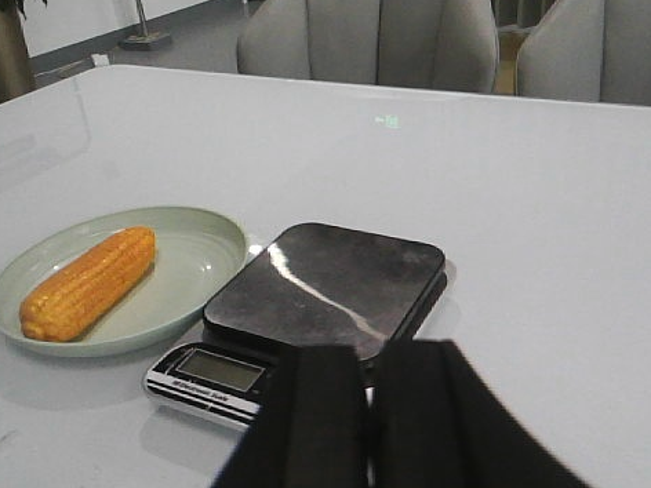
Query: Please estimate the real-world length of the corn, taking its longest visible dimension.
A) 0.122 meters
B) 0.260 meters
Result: A) 0.122 meters
